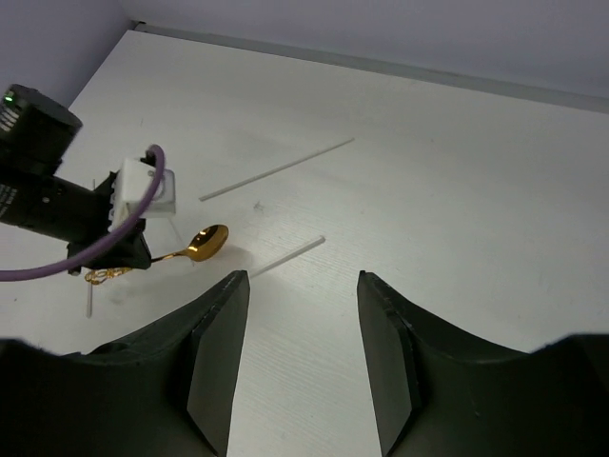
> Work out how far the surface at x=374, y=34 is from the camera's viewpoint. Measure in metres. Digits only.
0.537
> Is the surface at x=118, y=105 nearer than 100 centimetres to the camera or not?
yes
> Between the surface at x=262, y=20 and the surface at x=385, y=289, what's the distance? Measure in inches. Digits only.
24.5
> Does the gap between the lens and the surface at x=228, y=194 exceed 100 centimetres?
no
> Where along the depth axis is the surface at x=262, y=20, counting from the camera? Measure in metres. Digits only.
0.617
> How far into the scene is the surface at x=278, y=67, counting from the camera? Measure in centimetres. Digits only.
60.8
